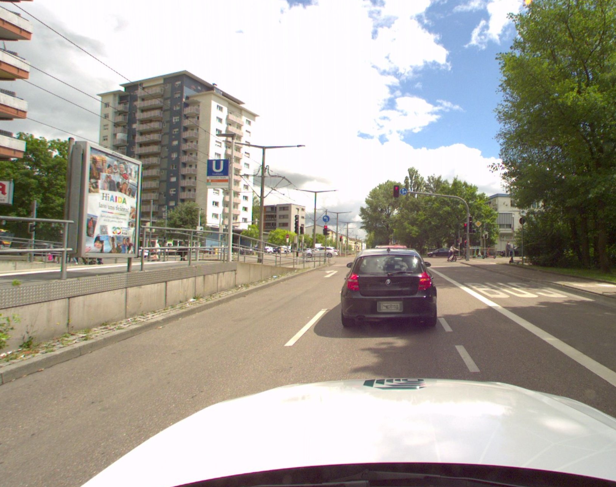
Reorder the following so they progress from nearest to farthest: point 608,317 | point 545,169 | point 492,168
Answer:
point 608,317 → point 545,169 → point 492,168

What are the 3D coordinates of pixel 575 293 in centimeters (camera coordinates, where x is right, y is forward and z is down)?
(779, 938, 146)

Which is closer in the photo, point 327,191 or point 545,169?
point 545,169

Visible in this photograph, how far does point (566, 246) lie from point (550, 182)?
7.62m

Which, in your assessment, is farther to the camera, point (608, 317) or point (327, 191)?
point (327, 191)

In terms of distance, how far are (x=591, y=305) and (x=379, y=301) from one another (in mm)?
5548

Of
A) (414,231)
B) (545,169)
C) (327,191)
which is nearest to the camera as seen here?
(545,169)

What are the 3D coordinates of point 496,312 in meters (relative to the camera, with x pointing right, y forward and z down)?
(3.96, 7.10, 1.45)

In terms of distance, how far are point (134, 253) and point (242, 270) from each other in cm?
501

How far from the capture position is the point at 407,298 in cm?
587

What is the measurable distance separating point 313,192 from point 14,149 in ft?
108

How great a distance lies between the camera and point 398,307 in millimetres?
5928

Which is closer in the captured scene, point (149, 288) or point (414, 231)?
point (149, 288)

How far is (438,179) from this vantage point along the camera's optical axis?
223 ft

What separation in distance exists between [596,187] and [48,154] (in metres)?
41.7

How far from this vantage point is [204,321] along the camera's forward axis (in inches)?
307

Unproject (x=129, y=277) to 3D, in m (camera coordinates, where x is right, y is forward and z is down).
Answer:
(-3.19, 7.79, 0.61)

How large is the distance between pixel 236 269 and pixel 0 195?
24915 millimetres

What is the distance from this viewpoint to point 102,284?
720cm

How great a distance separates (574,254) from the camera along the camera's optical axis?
1875cm

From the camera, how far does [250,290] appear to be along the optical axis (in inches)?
474

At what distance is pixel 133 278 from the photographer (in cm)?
792

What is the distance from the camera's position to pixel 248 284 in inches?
509
